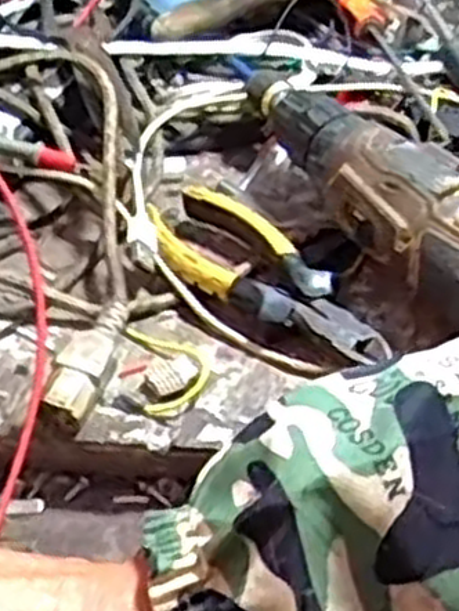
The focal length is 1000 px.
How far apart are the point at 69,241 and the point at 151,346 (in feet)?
0.334

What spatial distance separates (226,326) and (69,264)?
0.096 metres

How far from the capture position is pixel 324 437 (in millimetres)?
312

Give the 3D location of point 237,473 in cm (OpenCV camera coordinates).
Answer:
(0.2, 5.5, 32.1)

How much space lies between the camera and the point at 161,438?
1.387ft

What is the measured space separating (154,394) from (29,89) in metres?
0.226

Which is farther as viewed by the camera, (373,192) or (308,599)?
(373,192)

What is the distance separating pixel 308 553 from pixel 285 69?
0.390 meters

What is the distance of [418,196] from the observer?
432 millimetres

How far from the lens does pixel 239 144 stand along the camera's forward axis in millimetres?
601

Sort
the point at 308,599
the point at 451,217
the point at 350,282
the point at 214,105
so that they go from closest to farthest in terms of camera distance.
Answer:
1. the point at 308,599
2. the point at 451,217
3. the point at 350,282
4. the point at 214,105

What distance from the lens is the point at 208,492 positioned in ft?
1.060

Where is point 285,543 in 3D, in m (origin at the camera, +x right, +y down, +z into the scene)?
(0.016, 0.070, 0.289)

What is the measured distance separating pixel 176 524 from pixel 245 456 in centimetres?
3.2

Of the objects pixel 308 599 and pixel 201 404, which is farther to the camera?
pixel 201 404

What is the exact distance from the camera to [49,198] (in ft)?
1.872

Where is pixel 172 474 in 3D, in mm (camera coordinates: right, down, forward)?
(-25, 73, 430)

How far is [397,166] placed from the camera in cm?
45.3

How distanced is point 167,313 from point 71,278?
0.054 m

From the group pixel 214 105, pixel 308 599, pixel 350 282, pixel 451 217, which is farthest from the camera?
pixel 214 105

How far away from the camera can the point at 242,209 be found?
1.652 feet

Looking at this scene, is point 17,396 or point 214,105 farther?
point 214,105

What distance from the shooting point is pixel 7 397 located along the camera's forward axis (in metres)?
0.448
